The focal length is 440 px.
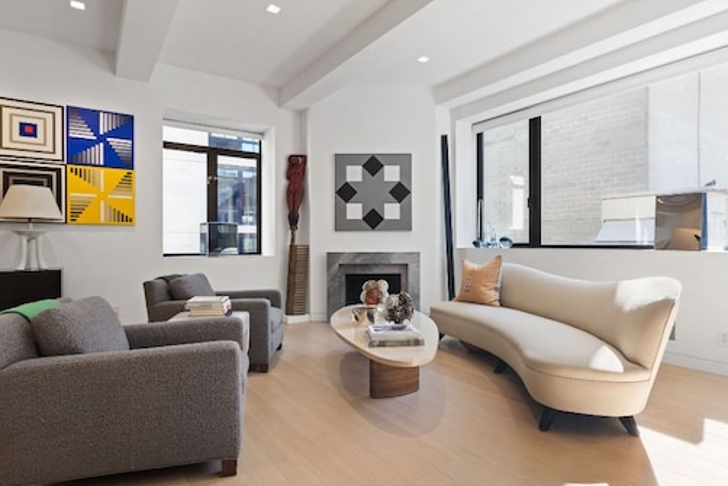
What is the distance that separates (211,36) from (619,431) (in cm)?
469

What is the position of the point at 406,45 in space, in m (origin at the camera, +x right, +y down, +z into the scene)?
(0.40, -1.82, 4.12)

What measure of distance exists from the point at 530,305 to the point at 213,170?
4.14 meters

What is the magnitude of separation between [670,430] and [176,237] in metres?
5.10

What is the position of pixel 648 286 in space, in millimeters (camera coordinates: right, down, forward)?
(1702, 262, 2594)

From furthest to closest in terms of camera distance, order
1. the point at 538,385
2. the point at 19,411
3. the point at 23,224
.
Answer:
the point at 23,224, the point at 538,385, the point at 19,411

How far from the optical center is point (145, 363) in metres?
1.79

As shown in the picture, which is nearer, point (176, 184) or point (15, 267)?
point (15, 267)

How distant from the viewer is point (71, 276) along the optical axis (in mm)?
4426

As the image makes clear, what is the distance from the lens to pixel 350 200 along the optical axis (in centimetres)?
571

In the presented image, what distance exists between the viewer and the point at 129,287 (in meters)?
4.71

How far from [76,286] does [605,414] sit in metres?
4.71

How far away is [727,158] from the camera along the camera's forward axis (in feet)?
11.9

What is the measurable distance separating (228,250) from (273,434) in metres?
3.70

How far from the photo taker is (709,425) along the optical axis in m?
2.40

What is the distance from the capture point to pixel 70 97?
4.46 m

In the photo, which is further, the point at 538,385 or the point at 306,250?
the point at 306,250

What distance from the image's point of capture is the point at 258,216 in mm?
5955

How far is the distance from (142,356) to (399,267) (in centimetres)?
409

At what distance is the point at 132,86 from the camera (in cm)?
481

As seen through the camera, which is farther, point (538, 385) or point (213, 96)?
point (213, 96)

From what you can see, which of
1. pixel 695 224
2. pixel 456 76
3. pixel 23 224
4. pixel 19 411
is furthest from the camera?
pixel 456 76

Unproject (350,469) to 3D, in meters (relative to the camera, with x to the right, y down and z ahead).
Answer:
(-0.06, 1.03, 1.96)
